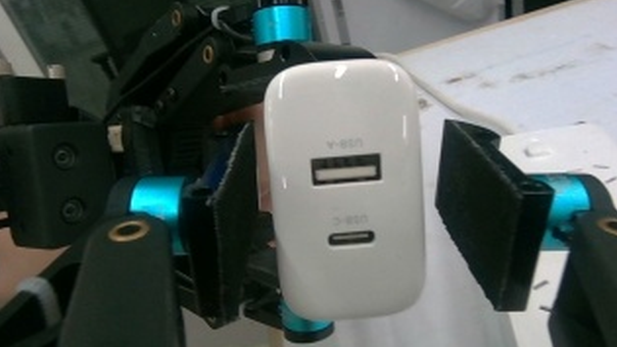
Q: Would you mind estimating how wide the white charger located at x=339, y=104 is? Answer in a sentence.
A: The physical width of the white charger located at x=339, y=104 comes out to 31 mm.
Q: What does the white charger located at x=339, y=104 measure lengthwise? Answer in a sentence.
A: Judging from the image, the white charger located at x=339, y=104 is about 54 mm long.
